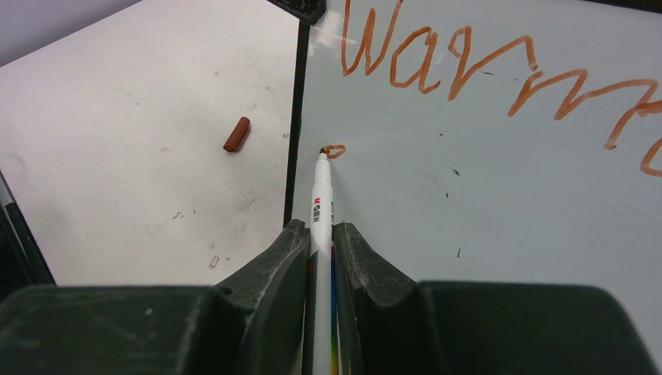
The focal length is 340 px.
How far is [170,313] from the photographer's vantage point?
1.19 inches

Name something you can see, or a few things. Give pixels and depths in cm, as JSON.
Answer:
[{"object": "whiteboard", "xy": [507, 203], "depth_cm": 15.0}]

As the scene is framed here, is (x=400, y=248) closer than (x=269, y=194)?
Yes

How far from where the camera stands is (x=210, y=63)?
0.426 metres

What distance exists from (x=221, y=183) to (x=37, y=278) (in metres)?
0.172

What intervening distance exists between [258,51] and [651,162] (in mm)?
409

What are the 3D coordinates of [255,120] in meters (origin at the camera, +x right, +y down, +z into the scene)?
(-0.079, -0.073, 0.370)

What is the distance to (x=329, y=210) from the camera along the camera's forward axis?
146 millimetres

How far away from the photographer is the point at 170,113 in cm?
38.2

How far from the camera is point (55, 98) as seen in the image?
40.6 centimetres

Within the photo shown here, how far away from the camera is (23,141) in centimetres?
37.2

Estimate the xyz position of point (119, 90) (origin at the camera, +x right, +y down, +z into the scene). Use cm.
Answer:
(-25.4, -11.8, 40.8)

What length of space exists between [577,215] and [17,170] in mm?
479

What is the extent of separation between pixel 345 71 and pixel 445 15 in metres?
0.049

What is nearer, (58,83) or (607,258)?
(607,258)

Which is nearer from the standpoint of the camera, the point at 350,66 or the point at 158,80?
the point at 350,66

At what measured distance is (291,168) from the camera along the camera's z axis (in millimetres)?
202

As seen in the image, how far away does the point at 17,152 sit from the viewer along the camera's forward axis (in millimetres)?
364
